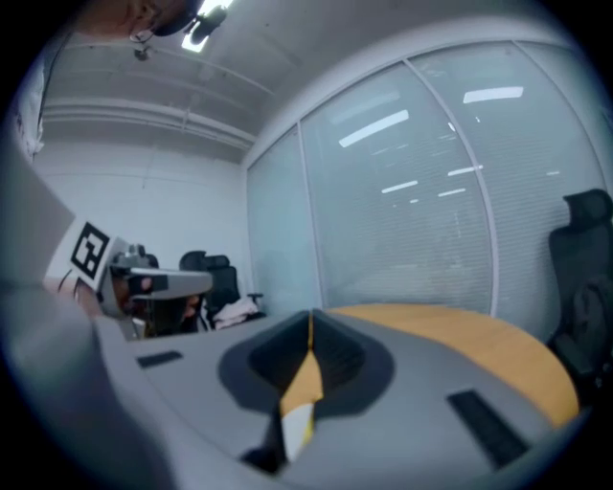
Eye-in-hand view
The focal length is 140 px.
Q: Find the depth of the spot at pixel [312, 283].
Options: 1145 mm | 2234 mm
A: 1145 mm
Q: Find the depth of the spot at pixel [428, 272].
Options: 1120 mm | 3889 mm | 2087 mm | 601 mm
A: 601 mm
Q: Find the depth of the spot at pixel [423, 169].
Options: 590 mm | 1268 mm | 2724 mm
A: 590 mm
